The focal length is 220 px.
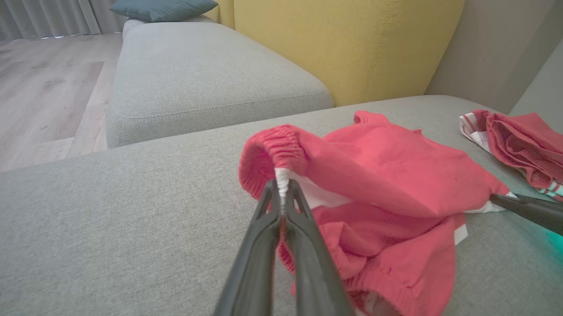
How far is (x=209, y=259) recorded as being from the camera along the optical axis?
0.16m

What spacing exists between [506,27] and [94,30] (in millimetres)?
3686

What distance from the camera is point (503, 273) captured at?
16.8 centimetres

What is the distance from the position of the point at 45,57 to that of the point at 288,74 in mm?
2442

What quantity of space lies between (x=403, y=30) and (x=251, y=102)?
0.39 meters

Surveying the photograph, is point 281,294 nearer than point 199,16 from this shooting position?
Yes

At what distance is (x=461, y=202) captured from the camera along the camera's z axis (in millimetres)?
185

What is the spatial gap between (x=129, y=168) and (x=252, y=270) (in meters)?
0.24

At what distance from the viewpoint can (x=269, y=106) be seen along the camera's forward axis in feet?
1.68

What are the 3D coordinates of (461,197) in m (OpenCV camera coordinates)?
(0.161, 0.027, 0.188)

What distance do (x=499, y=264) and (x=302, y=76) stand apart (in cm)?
57.0

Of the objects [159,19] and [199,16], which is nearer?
[159,19]

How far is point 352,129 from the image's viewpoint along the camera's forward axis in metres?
0.26

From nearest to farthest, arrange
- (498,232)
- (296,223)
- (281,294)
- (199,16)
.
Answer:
(296,223), (281,294), (498,232), (199,16)

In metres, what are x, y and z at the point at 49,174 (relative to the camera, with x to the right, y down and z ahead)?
(-0.265, 0.008, 0.232)

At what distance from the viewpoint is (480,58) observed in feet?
1.83

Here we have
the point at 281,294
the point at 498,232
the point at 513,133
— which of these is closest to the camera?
the point at 281,294

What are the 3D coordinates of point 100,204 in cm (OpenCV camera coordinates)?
(-17.0, 3.5, 19.6)

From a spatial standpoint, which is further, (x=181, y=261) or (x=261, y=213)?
(x=181, y=261)

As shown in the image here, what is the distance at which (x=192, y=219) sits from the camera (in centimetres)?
18.6

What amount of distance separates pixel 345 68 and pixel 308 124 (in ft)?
1.17

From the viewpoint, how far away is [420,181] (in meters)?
0.19

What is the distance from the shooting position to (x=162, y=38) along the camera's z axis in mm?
783
